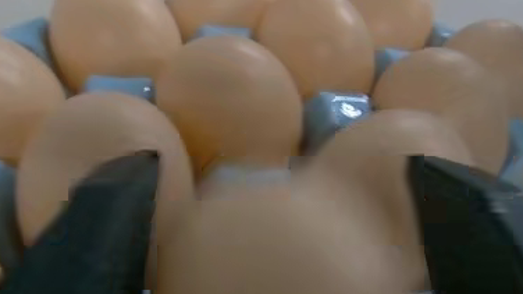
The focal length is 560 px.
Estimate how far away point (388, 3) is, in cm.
19.8
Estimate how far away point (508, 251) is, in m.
0.070
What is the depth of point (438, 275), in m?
0.089
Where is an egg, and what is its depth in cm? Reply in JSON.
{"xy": [111, 28], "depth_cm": 15.1}
